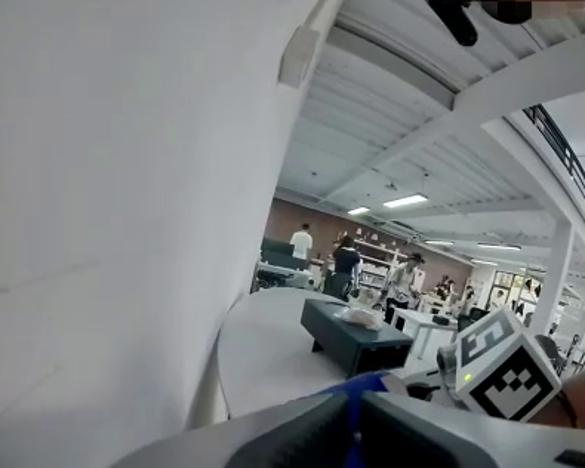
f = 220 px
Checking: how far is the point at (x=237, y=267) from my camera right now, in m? Approx. 0.713 m.
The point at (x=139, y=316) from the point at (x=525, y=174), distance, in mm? Approx. 2779 mm.
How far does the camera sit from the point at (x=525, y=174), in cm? Approx. 149.1 cm.
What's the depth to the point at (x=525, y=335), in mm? Approx. 86 mm.
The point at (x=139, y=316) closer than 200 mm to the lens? Yep.
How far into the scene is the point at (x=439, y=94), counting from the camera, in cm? Approx. 145.8 cm.
